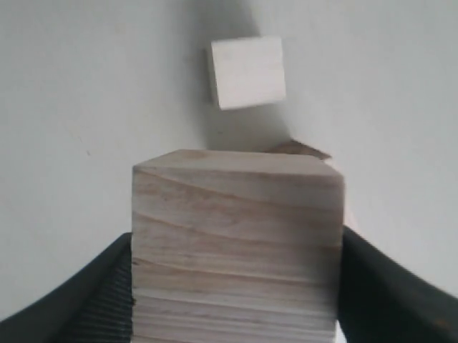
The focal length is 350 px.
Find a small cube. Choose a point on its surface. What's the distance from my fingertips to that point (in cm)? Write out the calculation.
Where the fingertips would meet: at (232, 256), depth ≈ 12.0 cm
Small cube: at (247, 78), depth ≈ 25.1 cm
Ahead = object depth − fingertip depth = 25.1 − 12.0 = 13.1 cm
Right of the fingertips ≈ 1.2 cm
Down from the fingertips ≈ -9.0 cm
Total distance = √(ahead² + right² + down²) = √(13.1² + 1.2² + (-9.0)²) = 15.9 cm
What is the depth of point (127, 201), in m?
0.303
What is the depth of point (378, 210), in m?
0.351
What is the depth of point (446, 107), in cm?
34.0
